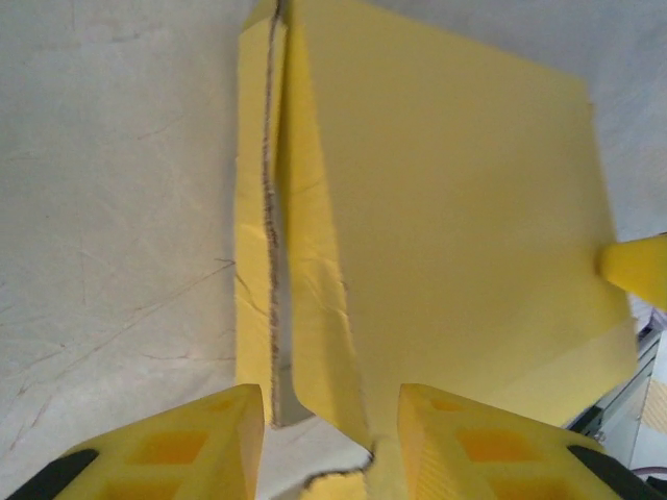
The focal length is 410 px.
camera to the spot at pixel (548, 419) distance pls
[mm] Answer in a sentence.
The camera is separated from the spot at pixel (548, 419) by 171 mm.
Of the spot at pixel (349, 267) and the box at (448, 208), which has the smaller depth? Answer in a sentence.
Of the spot at pixel (349, 267) and the box at (448, 208), the lower depth value goes to the spot at pixel (349, 267).
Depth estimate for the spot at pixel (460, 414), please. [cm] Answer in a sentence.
In camera coordinates, the spot at pixel (460, 414) has a depth of 7.4 cm.
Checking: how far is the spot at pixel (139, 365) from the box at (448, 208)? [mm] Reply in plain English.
Straight-line distance, the spot at pixel (139, 365) to the box at (448, 208): 123 mm.
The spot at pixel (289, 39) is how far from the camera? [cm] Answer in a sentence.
From the lens, the spot at pixel (289, 39) is about 11.8 cm away.
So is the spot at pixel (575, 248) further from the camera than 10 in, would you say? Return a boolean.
false
